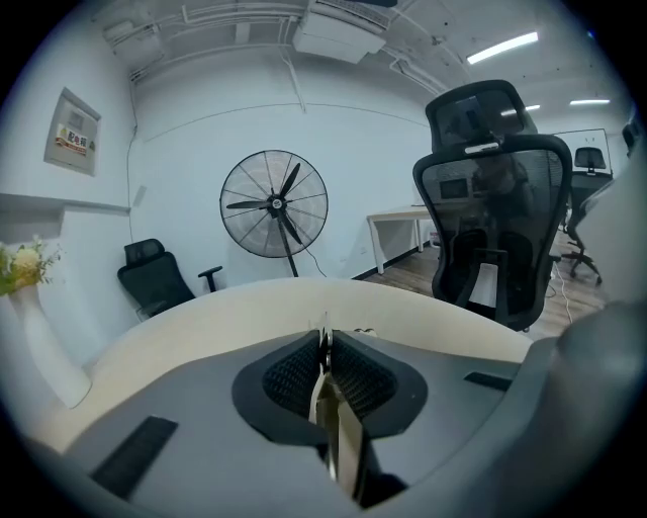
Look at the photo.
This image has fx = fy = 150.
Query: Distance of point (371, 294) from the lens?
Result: The distance between the lens and point (371, 294) is 26.0 centimetres.
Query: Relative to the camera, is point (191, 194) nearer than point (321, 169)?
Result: yes
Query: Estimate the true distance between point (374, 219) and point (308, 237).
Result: Point (374, 219) and point (308, 237) sit about 93.9 centimetres from each other.
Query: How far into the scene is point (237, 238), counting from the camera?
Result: The depth of point (237, 238) is 103.2 centimetres.
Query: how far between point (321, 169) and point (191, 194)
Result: The actual distance between point (321, 169) and point (191, 194) is close to 130.3 centimetres.
